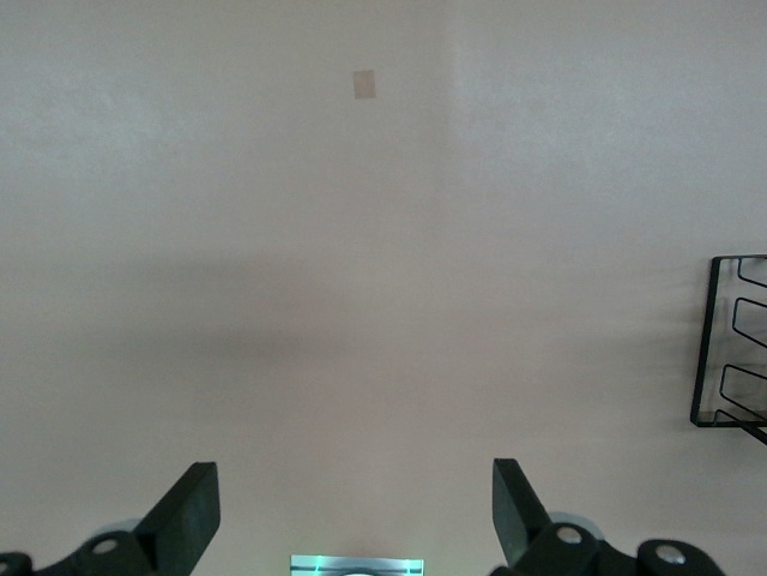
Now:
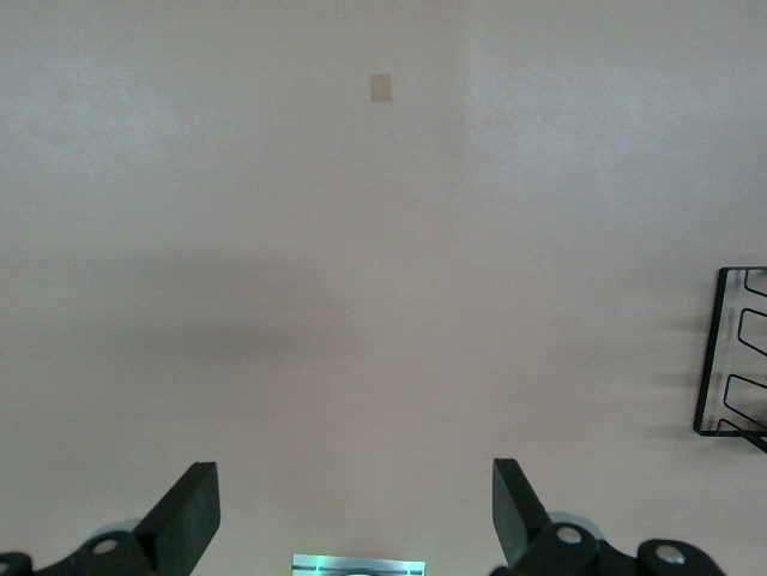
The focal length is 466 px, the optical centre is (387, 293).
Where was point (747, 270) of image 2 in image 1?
[740, 259]
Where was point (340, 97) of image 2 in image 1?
[324, 95]
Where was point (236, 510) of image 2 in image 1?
[233, 512]
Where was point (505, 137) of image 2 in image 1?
[491, 130]
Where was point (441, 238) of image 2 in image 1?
[430, 234]
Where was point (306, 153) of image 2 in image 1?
[291, 152]
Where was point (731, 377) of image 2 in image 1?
[727, 367]
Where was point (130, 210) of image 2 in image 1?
[116, 214]
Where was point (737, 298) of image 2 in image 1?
[731, 287]
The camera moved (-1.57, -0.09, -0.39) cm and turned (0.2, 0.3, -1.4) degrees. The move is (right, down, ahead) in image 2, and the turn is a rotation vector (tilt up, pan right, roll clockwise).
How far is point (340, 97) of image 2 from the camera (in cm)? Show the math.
In image 1: (324, 95)
Lens distortion: small
Without the rotation = (324, 95) rotated by (-0.2, -0.3, 1.4) degrees = (326, 95)
Disparity in x = 326 − 340 = -14 px
Pixels from centre = 326 − 387 = -61 px
Depth = (focal length × move right − pixels from centre × move ahead) ÷ disparity = (466 × (-1.57) − (-61) × (-0.39)) ÷ (-14) = (-731.62 − 23.79) ÷ (-14) = -755.41 ÷ (-14) = 54.0 cm
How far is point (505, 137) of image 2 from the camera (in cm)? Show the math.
In image 1: (491, 130)
Lens distortion: small
Without the rotation = (491, 130) rotated by (-0.2, -0.3, 1.4) degrees = (492, 135)
Disparity in x = 492 − 505 = -13 px
Pixels from centre = 492 − 387 = 105 px
Depth = (focal length × move right − pixels from centre × move ahead) ÷ disparity = (466 × (-1.57) − 105 × (-0.39)) ÷ (-13) = (-731.62 − (-40.95)) ÷ (-13) = -690.67 ÷ (-13) = 53.1 cm
